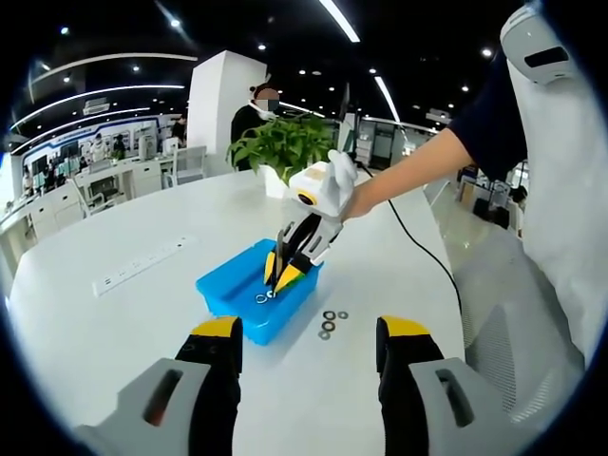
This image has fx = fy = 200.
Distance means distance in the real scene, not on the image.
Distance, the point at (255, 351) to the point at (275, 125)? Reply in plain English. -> I get 0.727 m.
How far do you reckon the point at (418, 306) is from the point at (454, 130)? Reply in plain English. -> About 0.303 m, straight-line.
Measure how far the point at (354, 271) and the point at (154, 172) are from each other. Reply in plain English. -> Approximately 2.636 m.
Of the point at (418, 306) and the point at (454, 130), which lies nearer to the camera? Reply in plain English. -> The point at (454, 130), by the look of it.
